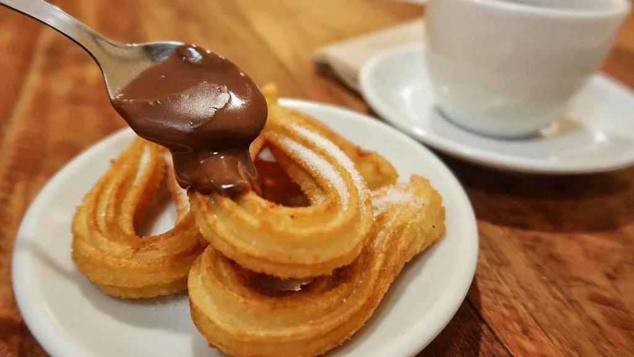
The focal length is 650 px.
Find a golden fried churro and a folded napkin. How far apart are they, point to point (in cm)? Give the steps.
Golden fried churro: pixel (121, 222), depth ≈ 24.9 cm
Folded napkin: pixel (364, 49), depth ≈ 43.7 cm
Difference in the image plane ≈ 14.8 cm
Depth difference = 43.7 - 24.9 = 18.8 cm
Distance = sqrt(difference in the image plane^2 + depth difference^2) = sqrt(14.8^2 + 18.8^2) = 23.9 cm
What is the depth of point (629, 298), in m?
0.260
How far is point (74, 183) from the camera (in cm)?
27.3
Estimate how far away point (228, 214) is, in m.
0.208
